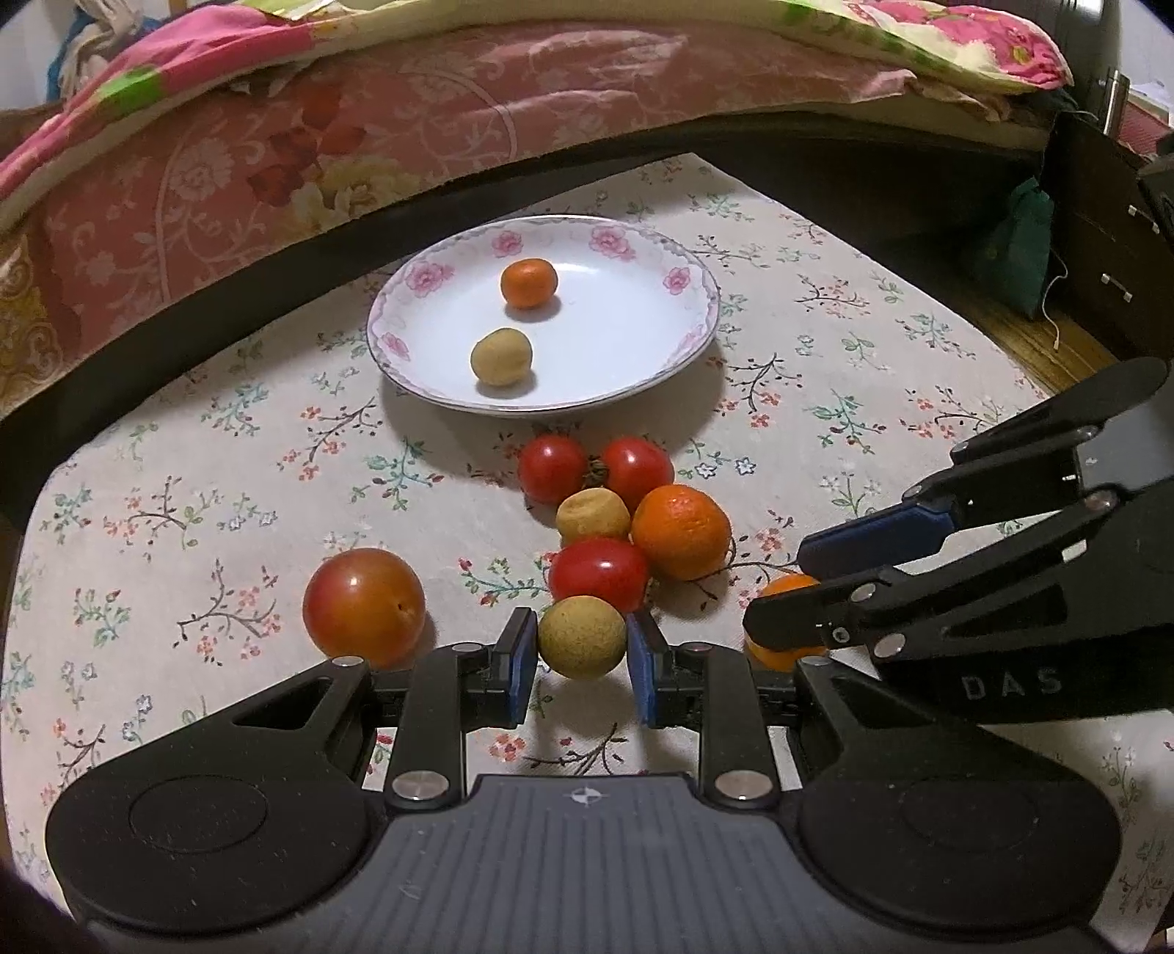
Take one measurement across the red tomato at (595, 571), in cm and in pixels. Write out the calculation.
True size: about 3.3 cm
Edge pixels: (551, 564), (648, 580)
Apparent size = sqrt((648 - 551)^2 + (580 - 564)^2) = 98 px
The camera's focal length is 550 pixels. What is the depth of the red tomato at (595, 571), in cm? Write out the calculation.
Depth = focal length * true size / apparent size = 550 * 3.3 / 98 = 18.5 cm
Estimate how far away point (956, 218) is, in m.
0.727
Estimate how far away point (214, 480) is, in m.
0.236
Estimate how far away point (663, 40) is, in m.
0.321
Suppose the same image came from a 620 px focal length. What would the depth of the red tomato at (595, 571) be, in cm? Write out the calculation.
Depth = focal length * true size / apparent size = 620 * 3.3 / 98 = 20.9 cm
